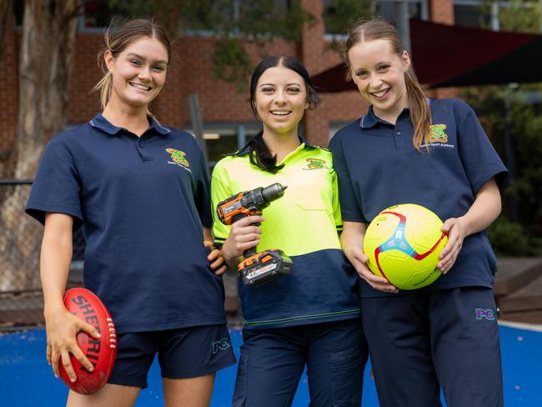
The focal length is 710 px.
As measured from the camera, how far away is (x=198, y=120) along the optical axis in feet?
24.2

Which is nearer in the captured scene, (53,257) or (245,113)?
(53,257)

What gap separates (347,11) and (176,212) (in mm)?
8789

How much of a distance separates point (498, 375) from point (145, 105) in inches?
70.1

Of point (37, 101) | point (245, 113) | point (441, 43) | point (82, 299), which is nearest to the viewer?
point (82, 299)

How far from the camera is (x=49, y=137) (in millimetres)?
10000

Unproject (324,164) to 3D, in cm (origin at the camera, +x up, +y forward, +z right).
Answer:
(17, 314, 24)

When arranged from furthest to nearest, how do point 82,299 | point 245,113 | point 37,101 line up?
point 245,113
point 37,101
point 82,299

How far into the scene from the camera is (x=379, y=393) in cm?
295

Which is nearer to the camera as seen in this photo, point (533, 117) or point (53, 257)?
point (53, 257)

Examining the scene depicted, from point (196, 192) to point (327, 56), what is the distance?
11.8m

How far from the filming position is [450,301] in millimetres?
2812

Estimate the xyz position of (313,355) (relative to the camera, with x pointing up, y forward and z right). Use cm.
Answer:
(-64, 300, 18)

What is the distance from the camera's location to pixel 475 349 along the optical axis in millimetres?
2734

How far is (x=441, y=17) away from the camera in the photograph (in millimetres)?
15445

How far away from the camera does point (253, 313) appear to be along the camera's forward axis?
300 cm

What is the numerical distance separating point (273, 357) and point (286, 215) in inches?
23.3

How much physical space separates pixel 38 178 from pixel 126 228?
39cm

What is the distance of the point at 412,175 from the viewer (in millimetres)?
2891

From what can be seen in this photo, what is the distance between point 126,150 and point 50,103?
307 inches

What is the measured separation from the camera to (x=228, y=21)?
11172 millimetres

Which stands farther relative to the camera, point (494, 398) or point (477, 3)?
point (477, 3)

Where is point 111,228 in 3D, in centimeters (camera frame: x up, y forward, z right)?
(-10, 271, -61)
